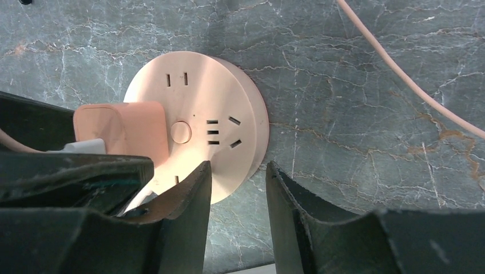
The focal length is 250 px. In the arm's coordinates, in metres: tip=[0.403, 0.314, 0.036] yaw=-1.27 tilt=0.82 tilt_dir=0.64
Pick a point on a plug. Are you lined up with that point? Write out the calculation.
Plug: at (128, 128)
Where the gripper would land if lowered straight down: (238, 165)
Error right in the image ≈ -0.045 m
Error up in the image ≈ 0.024 m
Image right, in the arm's axes = (cos(yaw), sin(yaw)) = (cos(-1.27), sin(-1.27)) = (0.296, -0.955)
Image up, in the arm's axes = (-sin(yaw), cos(yaw)) = (0.955, 0.296)
Move = error right · image right + error up · image up = -0.045 · (0.296, -0.955) + 0.024 · (0.955, 0.296) = (0.010, 0.050) m
Target = tip + move = (0.403, 0.314) + (0.010, 0.050) = (0.413, 0.364) m
Length of the move = √(0.010² + 0.050²) = 0.051 m
Lined up (within 0.02 m)? 0.051 ≥ 0.02, so no
